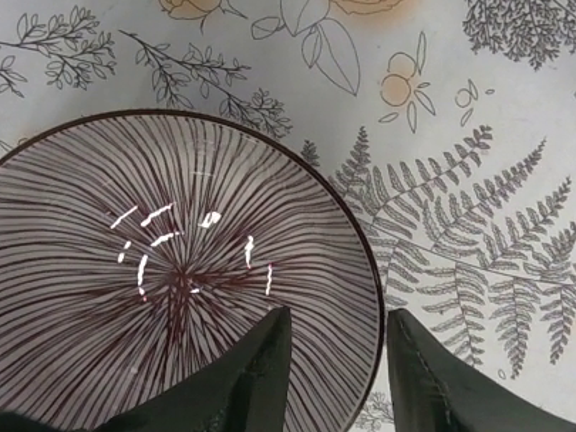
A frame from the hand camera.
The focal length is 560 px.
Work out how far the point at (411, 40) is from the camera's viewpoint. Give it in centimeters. 18.8 cm
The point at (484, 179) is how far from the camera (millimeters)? 199 mm
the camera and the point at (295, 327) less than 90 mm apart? No
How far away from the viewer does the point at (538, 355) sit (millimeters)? 216 mm
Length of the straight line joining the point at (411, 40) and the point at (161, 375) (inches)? 5.5 in
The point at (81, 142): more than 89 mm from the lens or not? Yes
